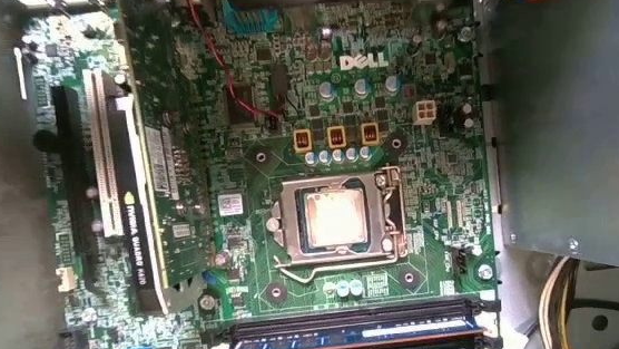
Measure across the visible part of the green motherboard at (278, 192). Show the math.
Physical size ≈ 24.4 cm
Edge pixels: (52, 215), (487, 171)
Size in pixels = sqrt((487 - 52)^2 + (215 - 171)^2) = 437 px
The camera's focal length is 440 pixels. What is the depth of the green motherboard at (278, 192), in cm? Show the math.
Depth = focal length * physical size / size in pixels = 440 * 24.4 / 437 = 24.6 cm
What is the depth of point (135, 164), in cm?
17.2
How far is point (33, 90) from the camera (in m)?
0.236
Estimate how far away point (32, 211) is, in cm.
23.1
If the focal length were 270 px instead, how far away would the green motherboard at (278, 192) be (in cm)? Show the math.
Depth = focal length * physical size / size in pixels = 270 * 24.4 / 437 = 15.1 cm
